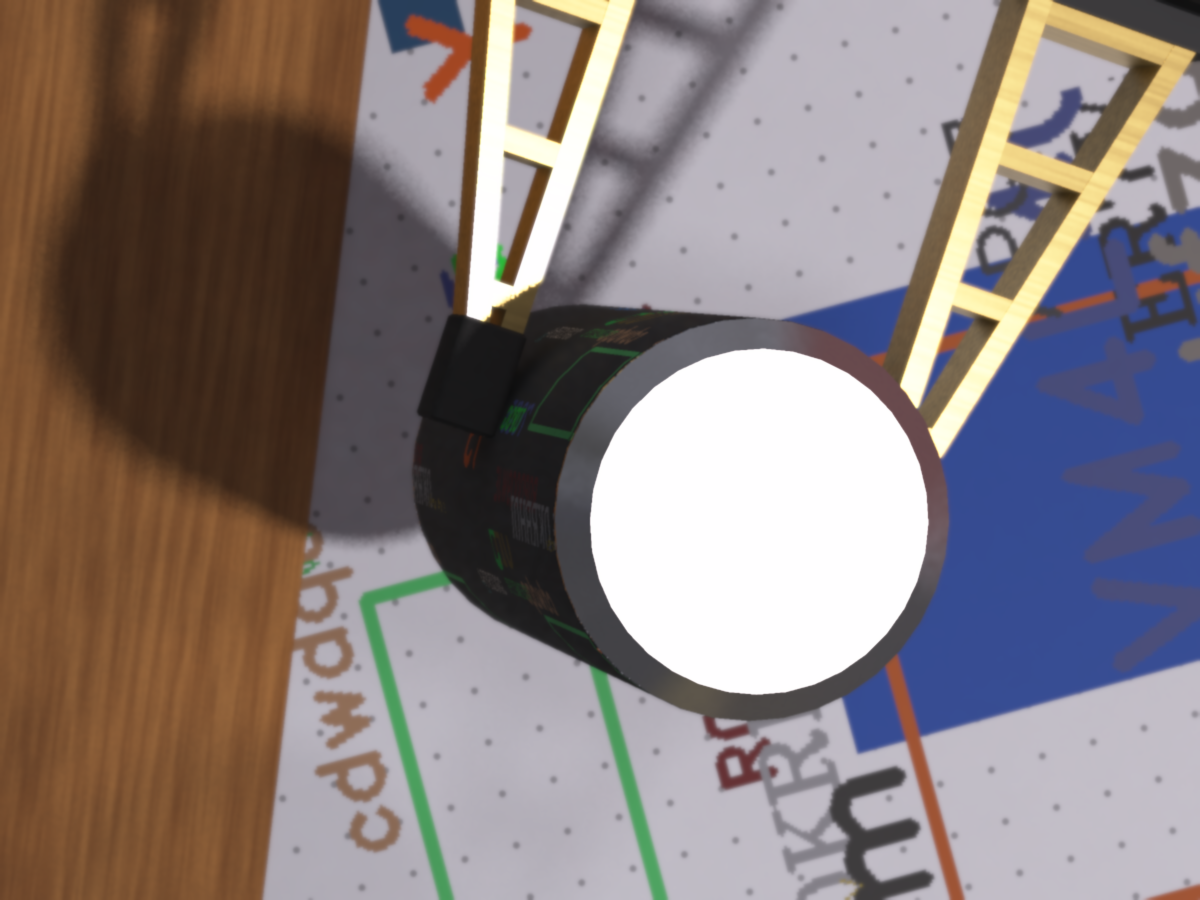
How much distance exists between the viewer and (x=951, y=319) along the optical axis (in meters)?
0.893

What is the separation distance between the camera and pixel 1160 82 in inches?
27.37

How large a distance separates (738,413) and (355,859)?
27.8 centimetres

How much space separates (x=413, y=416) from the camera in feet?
2.917

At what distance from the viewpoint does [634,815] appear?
88.6cm

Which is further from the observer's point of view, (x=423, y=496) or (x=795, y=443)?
(x=423, y=496)

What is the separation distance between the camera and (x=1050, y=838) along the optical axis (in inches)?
34.93

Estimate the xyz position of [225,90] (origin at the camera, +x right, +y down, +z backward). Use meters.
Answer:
(-0.069, -0.067, -0.891)

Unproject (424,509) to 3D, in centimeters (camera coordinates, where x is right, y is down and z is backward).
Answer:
(-2.7, 0.9, -73.9)

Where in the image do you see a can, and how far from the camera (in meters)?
(695, 507), 0.625 meters

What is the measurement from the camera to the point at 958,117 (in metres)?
0.895

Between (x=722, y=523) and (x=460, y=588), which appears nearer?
(x=722, y=523)

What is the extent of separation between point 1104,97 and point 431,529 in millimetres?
213

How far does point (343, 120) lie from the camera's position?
2.925 feet

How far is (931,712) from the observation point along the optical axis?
2.914ft

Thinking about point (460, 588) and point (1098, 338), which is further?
point (1098, 338)

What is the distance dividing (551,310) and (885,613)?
12.7 cm
